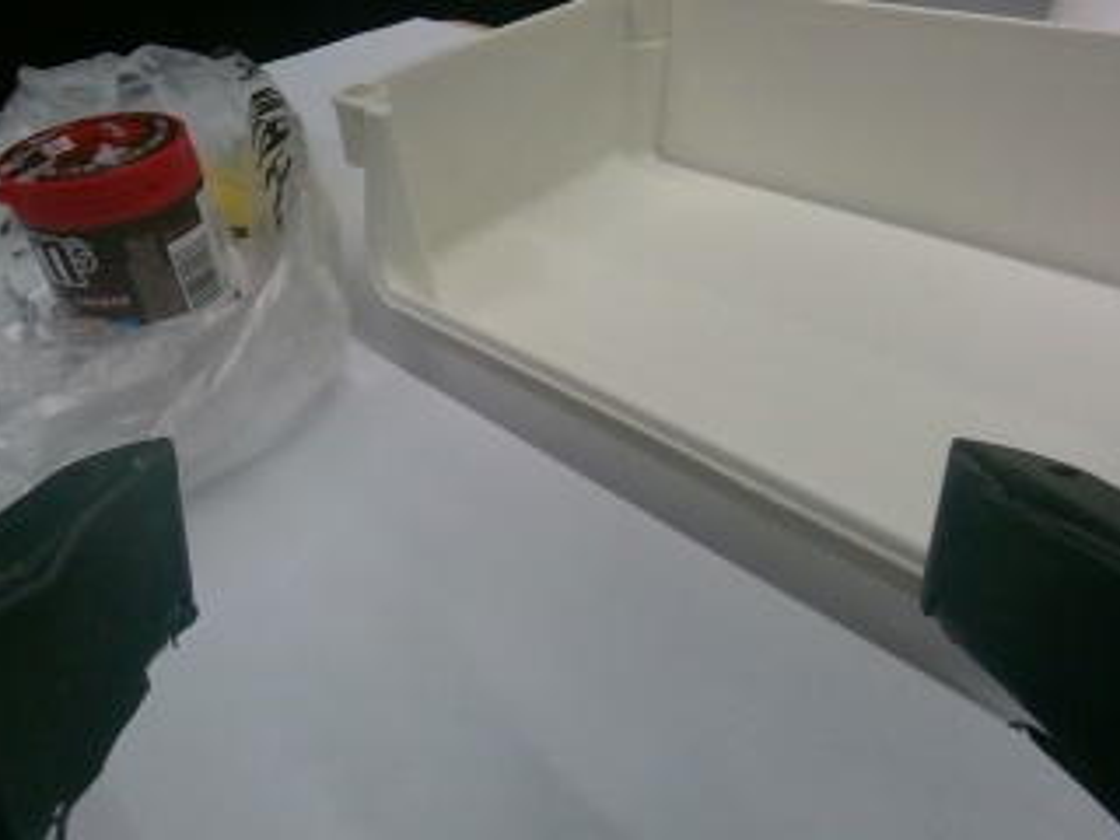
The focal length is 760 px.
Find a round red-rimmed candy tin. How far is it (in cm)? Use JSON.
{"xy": [106, 201], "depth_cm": 24.4}
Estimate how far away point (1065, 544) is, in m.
0.068
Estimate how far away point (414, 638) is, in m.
0.192
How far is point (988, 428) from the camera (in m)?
0.234
